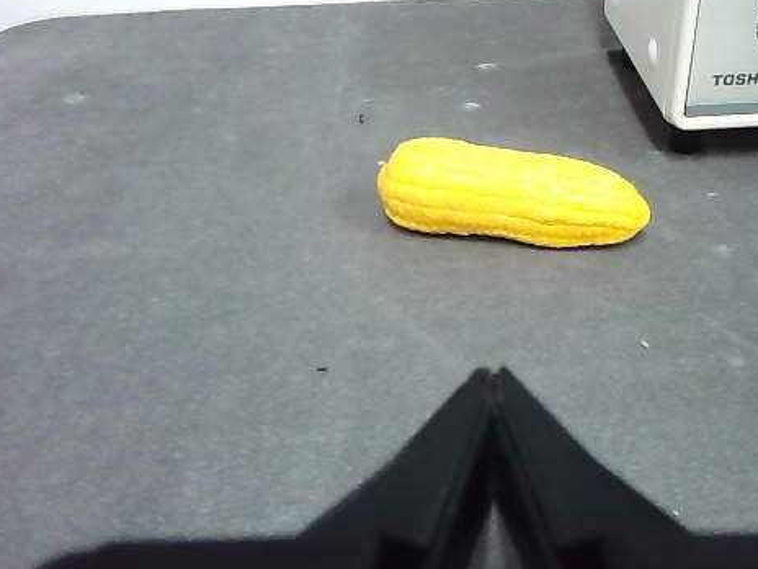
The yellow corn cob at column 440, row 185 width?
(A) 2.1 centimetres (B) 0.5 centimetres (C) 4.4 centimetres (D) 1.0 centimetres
(C) 4.4 centimetres
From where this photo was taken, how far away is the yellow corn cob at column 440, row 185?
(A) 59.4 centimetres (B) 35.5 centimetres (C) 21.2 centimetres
(B) 35.5 centimetres
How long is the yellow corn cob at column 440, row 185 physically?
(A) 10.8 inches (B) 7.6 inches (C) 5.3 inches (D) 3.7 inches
(C) 5.3 inches
